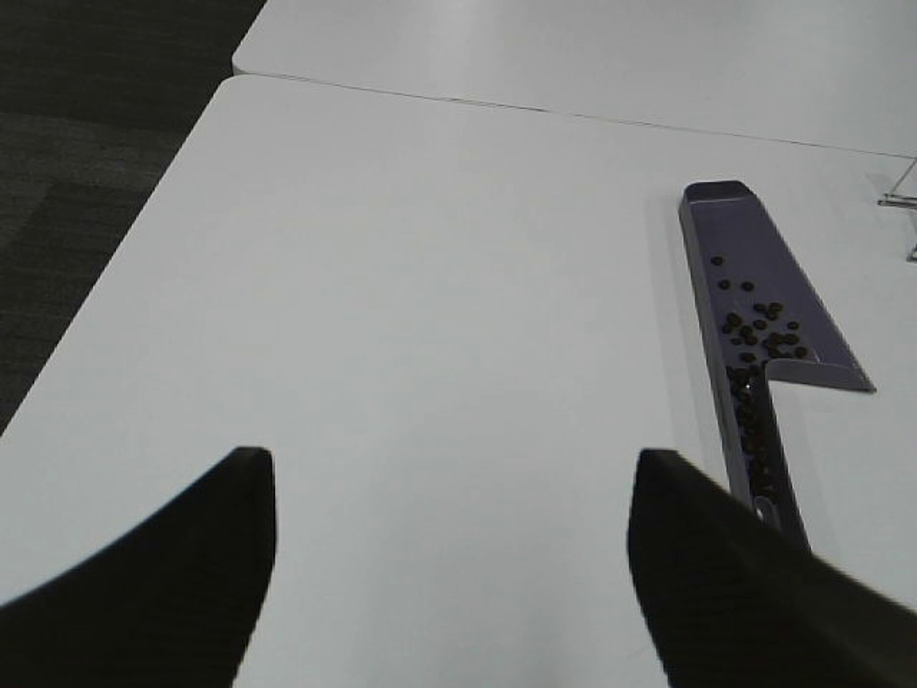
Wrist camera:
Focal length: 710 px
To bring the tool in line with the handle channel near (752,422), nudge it right.
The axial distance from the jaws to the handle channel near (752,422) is 0.27 meters.
